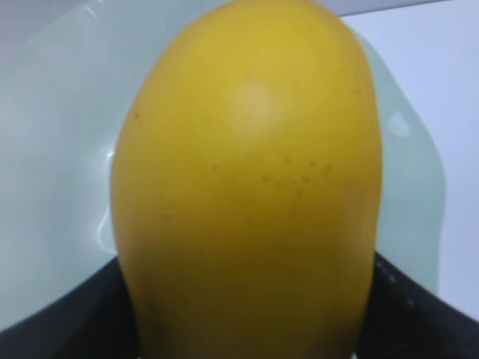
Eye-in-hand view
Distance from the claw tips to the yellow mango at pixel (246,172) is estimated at 6.2 centimeters.
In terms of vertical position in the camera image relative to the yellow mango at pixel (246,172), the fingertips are further down.
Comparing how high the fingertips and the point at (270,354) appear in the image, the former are higher.
